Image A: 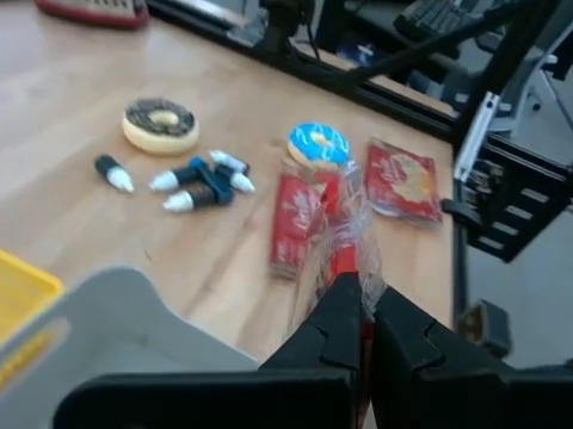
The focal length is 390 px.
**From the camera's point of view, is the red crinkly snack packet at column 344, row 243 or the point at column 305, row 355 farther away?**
red crinkly snack packet at column 344, row 243

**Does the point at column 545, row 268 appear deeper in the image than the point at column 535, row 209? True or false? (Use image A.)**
true

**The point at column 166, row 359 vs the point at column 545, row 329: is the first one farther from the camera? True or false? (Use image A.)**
false

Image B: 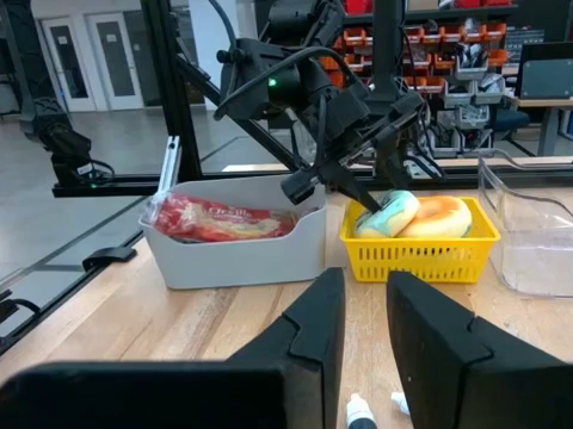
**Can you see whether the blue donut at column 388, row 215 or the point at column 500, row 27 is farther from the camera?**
point at column 500, row 27

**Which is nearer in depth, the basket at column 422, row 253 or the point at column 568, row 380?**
point at column 568, row 380

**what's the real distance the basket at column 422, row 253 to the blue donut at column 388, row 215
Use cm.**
5

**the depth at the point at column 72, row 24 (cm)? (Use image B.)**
491

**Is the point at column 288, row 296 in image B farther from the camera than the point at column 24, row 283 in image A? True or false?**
true

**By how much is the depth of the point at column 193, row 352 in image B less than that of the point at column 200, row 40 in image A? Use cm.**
35

